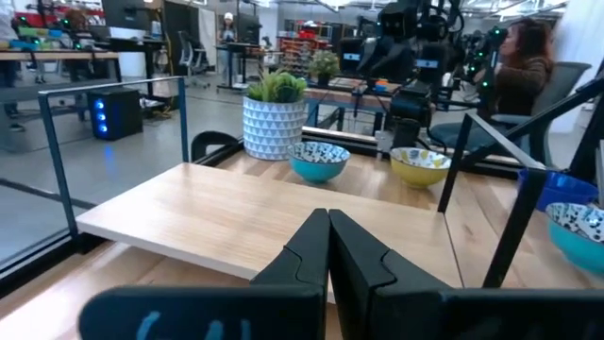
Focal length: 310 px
the mini bowl at (583, 241) left or right of hand ... right
Gripper-view vertical move to the mini bowl at (583, 241) ... down
the mini bowl at (583, 241) depth ... 36.8 cm
